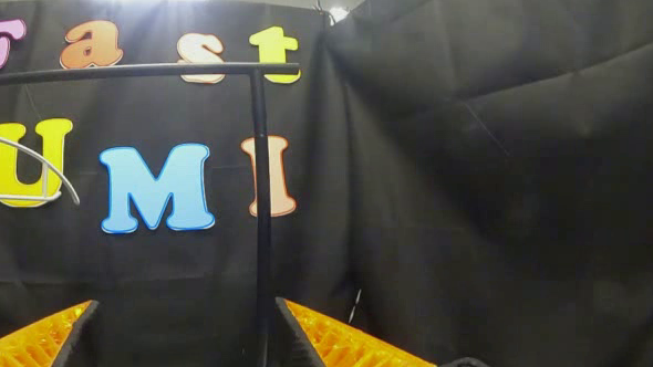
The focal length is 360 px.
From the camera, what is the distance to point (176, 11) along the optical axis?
1101 mm

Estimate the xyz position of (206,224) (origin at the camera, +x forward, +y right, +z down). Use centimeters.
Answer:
(98.0, -34.2, 14.1)

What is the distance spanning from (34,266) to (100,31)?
0.935m

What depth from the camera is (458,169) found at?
0.826 meters

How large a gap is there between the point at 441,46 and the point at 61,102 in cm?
112.9

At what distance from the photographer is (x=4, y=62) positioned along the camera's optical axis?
0.744 meters

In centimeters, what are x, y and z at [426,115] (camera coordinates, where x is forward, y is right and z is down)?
(90.7, 27.6, -19.0)

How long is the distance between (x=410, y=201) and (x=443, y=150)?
18.4cm

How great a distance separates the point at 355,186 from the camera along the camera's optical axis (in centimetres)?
114.1

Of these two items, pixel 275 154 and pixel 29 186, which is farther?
pixel 275 154

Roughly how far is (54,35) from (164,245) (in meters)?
0.924

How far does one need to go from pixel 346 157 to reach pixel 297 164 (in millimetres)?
166

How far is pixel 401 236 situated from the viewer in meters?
0.972

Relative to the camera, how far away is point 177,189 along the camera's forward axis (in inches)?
37.79

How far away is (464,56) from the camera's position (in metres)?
0.784

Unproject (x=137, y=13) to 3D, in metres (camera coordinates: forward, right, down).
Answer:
(1.024, -0.641, -0.719)

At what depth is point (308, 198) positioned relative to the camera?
1.144 m

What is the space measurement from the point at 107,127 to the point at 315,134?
674 mm

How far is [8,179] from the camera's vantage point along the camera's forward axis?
682 millimetres

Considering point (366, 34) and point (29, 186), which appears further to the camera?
point (366, 34)

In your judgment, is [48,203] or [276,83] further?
[276,83]
